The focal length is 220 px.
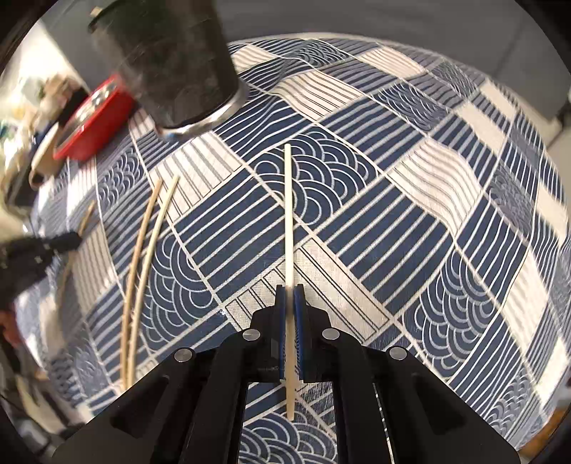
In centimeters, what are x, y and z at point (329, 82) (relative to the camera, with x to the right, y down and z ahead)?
(4.9, -16.8, 19.1)

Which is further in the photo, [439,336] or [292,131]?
[292,131]

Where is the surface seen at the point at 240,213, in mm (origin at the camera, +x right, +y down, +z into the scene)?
(-31, -17, 152)

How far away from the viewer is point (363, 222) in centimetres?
13.9

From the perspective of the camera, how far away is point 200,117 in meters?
0.174

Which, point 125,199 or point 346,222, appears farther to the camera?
point 125,199

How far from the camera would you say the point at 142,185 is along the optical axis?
0.177 meters

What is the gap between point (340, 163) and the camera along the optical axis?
155mm

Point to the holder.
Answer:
(167, 64)

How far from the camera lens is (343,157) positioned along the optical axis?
0.515ft

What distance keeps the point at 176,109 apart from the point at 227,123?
52 mm

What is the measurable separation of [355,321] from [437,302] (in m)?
0.059

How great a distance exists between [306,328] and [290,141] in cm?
14.3

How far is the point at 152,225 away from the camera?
0.161 m

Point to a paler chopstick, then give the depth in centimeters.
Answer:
[289, 214], 14.6 centimeters

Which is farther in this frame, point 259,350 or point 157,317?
point 157,317

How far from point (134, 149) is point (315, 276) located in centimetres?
24.1

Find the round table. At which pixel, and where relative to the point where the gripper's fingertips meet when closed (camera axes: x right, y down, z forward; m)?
(464, 214), offset (0.141, -0.055, 0.000)

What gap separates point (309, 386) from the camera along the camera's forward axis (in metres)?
0.110

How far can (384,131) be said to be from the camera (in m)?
0.162
